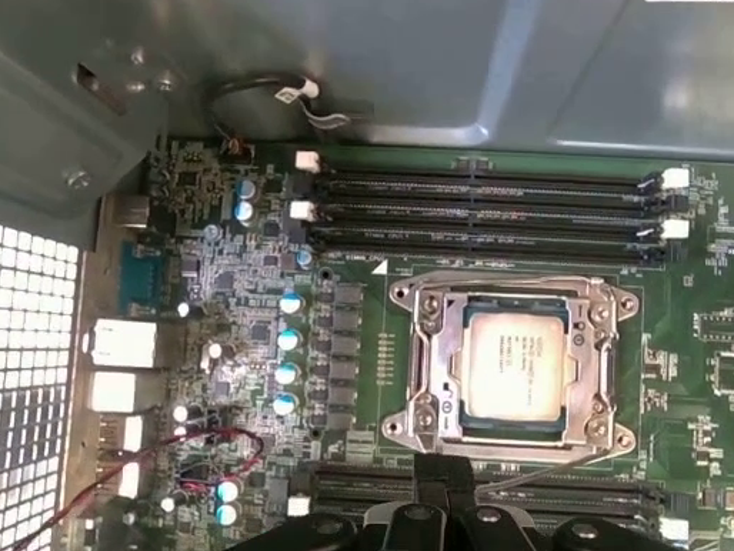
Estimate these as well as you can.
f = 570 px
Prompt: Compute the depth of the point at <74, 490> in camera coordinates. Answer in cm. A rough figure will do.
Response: I'd say 21 cm.

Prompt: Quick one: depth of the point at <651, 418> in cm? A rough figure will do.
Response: 22 cm from the camera.

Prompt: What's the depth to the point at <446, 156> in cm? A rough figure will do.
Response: Approximately 24 cm.

